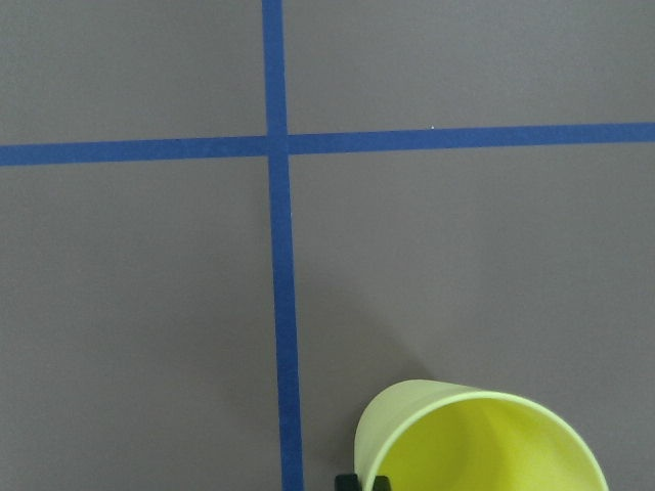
Question: How far does the spot at (x=509, y=465) lie from the point of view of this shot, in inches?
Answer: 8.2

Question: Give the 3D distance separating the spot at (x=509, y=465) and the spot at (x=163, y=295). Measure in inches.
Answer: 6.8

Question: Depth reading at the spot at (x=505, y=241), in inches?
Answer: 9.2

Question: Estimate depth: the spot at (x=510, y=266). Measure in inches.
Answer: 9.1

